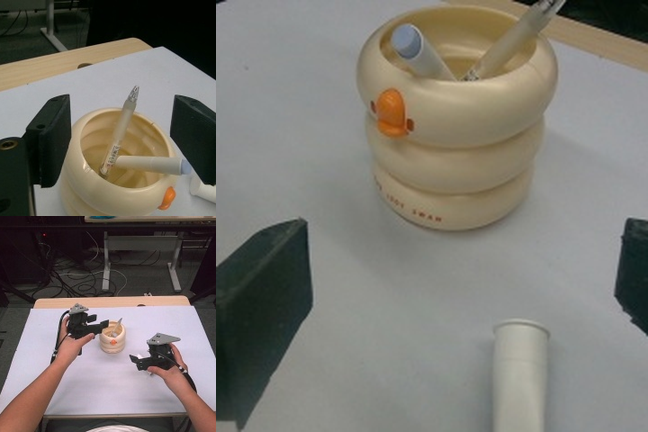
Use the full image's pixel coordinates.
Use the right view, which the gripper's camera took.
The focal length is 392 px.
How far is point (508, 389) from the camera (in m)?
0.158
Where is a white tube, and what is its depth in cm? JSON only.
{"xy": [519, 369], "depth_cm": 16.1}
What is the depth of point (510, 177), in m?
0.206
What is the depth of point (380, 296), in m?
0.211
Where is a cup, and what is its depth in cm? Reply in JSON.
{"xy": [456, 135], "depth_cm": 17.5}
